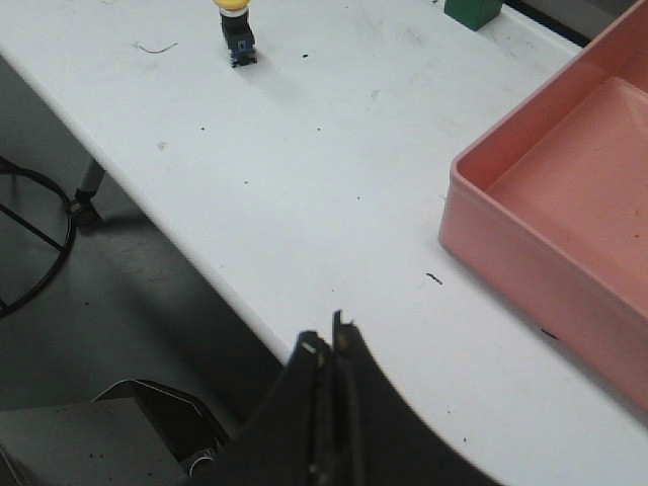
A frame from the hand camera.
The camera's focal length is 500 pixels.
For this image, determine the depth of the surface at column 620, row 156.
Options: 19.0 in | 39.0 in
19.0 in
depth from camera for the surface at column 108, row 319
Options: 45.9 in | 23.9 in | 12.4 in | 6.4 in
45.9 in
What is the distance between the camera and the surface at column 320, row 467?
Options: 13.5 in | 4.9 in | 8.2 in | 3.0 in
3.0 in
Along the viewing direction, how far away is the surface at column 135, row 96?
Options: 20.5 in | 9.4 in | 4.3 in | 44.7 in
20.5 in
